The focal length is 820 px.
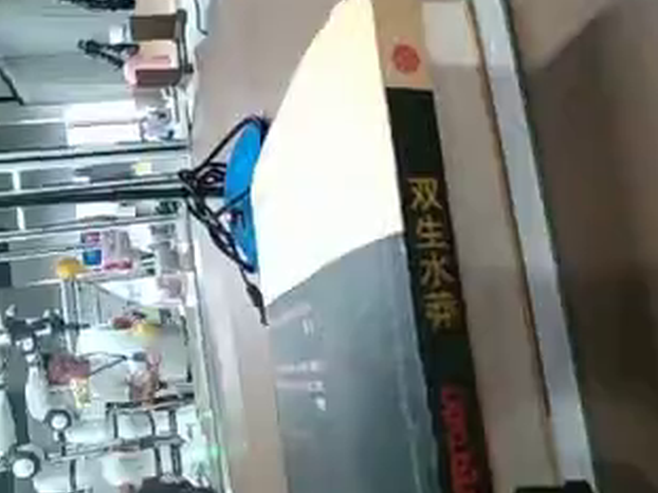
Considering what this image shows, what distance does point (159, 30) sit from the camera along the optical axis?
6.267ft

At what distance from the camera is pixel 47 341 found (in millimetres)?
3312

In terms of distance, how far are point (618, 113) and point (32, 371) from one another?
3373 mm

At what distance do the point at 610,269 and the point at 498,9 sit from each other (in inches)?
3.07

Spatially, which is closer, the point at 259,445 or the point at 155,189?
the point at 155,189

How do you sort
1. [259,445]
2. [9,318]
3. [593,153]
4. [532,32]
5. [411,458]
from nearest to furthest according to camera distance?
1. [411,458]
2. [593,153]
3. [532,32]
4. [259,445]
5. [9,318]

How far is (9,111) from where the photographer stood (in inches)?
228.92

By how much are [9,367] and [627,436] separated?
10.933ft

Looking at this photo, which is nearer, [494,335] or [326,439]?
[494,335]

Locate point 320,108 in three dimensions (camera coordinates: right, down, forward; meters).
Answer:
(-0.002, -0.033, 0.200)

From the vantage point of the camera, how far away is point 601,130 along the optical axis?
0.175 metres

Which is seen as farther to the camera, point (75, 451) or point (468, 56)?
point (75, 451)

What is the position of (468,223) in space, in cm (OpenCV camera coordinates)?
(3.4, -0.6, 19.7)

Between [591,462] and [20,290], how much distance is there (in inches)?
185.87

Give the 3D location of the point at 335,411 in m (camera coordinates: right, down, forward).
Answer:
(0.002, 0.042, 0.212)

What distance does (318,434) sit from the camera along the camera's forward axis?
0.231 metres

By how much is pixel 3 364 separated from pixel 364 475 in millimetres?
3288

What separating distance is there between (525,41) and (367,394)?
99mm

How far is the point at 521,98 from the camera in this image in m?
0.207

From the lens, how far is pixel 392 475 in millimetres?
169

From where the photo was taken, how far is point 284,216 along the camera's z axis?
0.251 m

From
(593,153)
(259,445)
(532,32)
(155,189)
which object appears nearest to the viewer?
(593,153)

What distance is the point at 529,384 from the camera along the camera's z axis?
0.192 meters
